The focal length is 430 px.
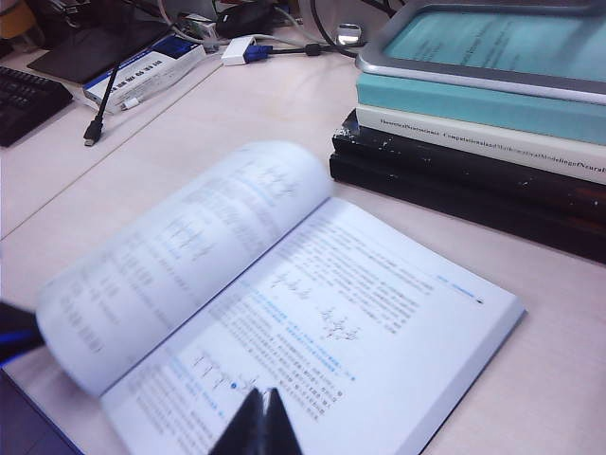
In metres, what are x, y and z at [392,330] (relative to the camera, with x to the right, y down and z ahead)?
(0.062, 0.077, 0.317)

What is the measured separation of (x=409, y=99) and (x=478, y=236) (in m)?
0.134

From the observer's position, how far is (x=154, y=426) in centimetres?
30.2

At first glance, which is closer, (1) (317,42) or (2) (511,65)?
(2) (511,65)

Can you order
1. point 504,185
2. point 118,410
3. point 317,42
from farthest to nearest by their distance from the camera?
point 317,42, point 504,185, point 118,410

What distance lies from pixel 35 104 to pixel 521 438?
0.764 meters

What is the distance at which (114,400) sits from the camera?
32.1 centimetres

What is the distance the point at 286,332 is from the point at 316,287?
44 mm

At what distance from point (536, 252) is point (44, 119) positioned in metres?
0.724

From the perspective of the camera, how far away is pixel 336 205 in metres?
0.409

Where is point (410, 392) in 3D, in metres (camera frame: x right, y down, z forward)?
(0.068, 0.111, 0.287)

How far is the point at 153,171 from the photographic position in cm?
54.1

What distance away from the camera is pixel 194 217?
376mm

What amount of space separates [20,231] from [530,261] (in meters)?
0.549

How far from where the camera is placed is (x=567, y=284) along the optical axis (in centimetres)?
32.4

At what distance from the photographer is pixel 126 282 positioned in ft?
1.125

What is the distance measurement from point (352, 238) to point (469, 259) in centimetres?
9.8

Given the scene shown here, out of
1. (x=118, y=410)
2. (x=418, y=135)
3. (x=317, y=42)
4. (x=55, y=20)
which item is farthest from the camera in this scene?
(x=55, y=20)

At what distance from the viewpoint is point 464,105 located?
1.165 feet

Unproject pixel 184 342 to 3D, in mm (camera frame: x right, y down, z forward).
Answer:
(-98, 92, 340)

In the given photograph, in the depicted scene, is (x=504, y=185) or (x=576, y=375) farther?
(x=504, y=185)

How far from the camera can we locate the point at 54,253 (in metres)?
0.477
